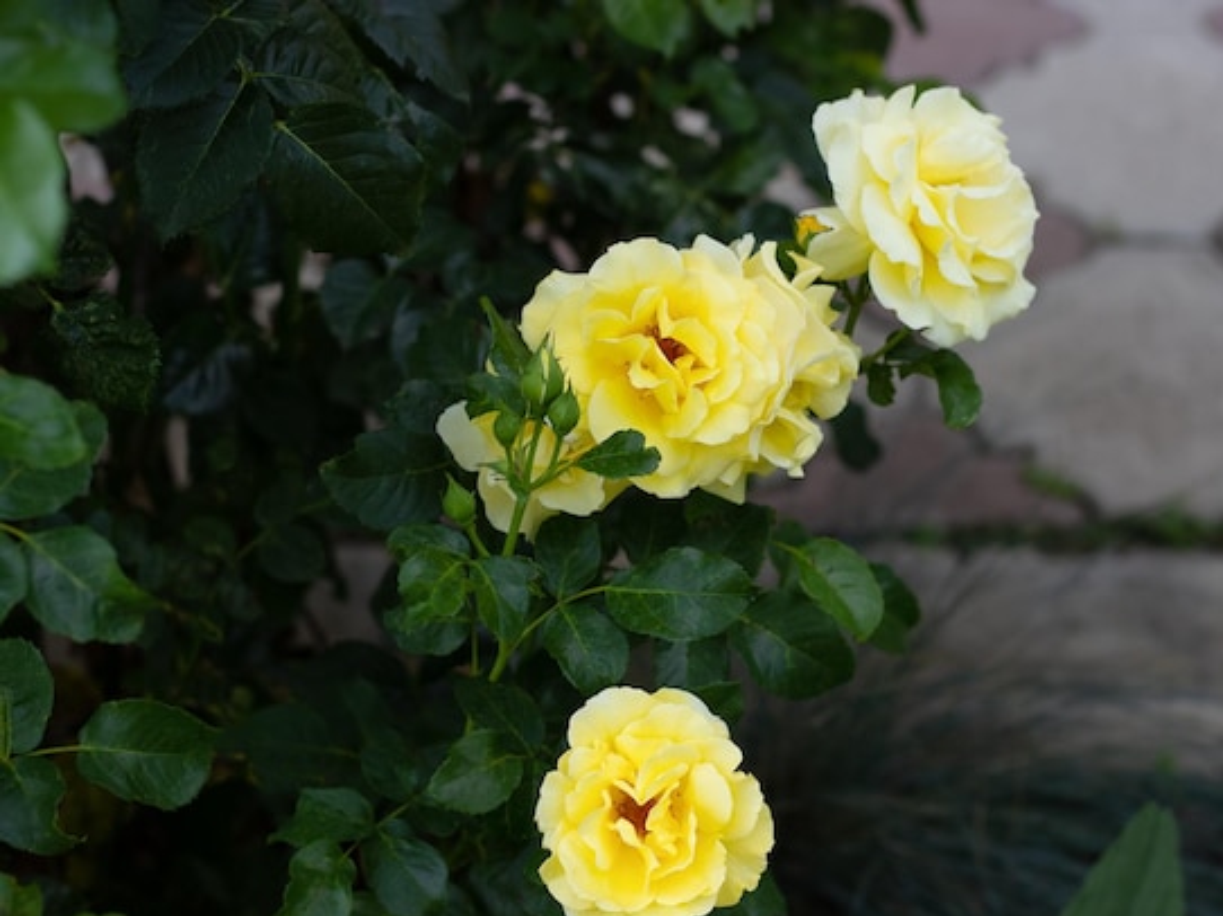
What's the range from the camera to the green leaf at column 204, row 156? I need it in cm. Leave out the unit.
72.8
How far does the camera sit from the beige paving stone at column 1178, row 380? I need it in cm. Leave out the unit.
156.2
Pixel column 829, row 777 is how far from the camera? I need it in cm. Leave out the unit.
116.5
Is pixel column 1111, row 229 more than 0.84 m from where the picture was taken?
yes
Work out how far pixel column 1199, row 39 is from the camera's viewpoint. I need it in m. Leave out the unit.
1.946
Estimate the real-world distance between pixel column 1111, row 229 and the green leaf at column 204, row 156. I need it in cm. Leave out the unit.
105.1
